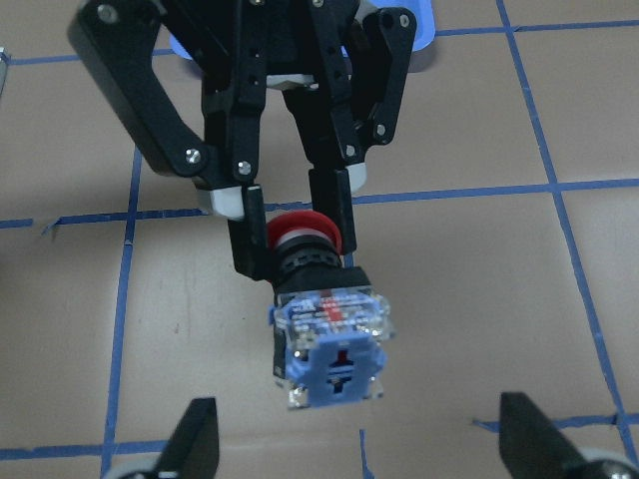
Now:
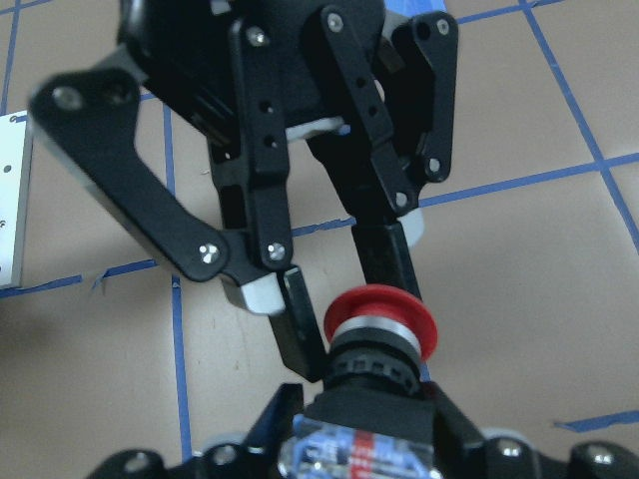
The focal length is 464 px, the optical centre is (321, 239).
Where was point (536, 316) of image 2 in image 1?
[472, 319]
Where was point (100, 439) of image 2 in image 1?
[26, 383]
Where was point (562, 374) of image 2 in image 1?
[487, 376]
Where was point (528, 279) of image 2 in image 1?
[470, 284]
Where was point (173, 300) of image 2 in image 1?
[123, 257]
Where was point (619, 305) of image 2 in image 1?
[550, 319]
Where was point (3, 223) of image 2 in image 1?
out of view
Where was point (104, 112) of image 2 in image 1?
moved
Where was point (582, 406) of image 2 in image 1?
hidden
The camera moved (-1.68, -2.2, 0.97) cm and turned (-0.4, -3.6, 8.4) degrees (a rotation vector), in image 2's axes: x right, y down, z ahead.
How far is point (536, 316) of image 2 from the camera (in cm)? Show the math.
In image 1: (472, 319)
Lens distortion: small
With the camera's turn undone = (472, 319) rotated by (0.4, 3.6, -8.4) degrees = (515, 292)
Parallax in y = 292 - 316 = -24 px
Pixels from centre = 292 - 239 = 53 px
Depth = (focal length * move down - pixels from centre * move ahead) / parallax = (464 * (-2.2) - 53 * 0.97) / (-24) = (-1020.8 - 51.41) / (-24) = -1072.21 / (-24) = 44.7 cm
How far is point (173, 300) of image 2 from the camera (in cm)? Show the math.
In image 1: (123, 257)
Lens distortion: small
With the camera's turn undone = (123, 257) rotated by (0.4, 3.6, -8.4) degrees = (161, 279)
Parallax in y = 279 - 300 = -21 px
Pixels from centre = 279 - 239 = 40 px
Depth = (focal length * move down - pixels from centre * move ahead) / parallax = (464 * (-2.2) - 40 * 0.97) / (-21) = (-1020.8 - 38.8) / (-21) = -1059.6 / (-21) = 50.5 cm
